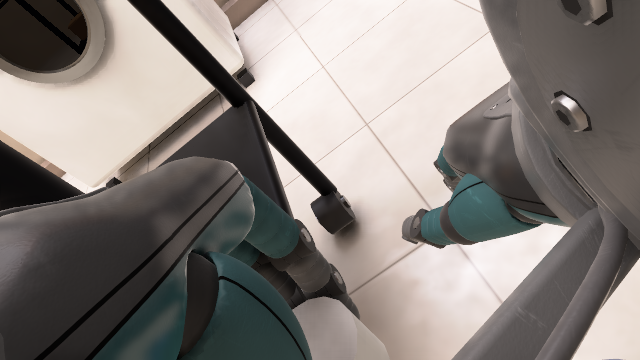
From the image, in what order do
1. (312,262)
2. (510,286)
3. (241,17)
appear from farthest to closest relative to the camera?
(241,17), (510,286), (312,262)

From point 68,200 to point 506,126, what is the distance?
4.73 inches

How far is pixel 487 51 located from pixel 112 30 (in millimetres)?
1198

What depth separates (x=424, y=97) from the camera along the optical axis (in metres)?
1.07

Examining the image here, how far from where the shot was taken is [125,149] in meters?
1.71

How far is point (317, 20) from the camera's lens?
172.7cm

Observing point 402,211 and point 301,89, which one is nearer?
point 402,211

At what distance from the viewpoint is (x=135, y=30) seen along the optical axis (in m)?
1.48

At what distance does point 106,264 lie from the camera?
6.7 cm

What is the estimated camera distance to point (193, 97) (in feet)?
5.47

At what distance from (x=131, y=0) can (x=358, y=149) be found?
0.64 meters

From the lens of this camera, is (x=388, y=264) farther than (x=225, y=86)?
Yes

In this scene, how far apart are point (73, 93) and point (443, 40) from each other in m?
1.27

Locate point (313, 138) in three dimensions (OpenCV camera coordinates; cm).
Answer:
(-1.9, -12.0, 124.7)

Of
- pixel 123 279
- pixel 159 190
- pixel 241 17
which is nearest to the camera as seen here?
pixel 123 279

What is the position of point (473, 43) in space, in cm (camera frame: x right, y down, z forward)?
(38.8, -34.5, 109.0)

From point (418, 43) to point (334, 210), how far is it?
612 mm

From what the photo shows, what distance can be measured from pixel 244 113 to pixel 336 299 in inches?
22.87

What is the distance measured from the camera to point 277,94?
154.3 centimetres

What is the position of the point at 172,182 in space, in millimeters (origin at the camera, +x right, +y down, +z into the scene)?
(-35, 1, 103)

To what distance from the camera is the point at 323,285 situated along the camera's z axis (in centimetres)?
17.6

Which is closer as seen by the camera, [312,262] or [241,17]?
[312,262]

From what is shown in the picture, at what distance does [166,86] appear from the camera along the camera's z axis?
161.4 centimetres
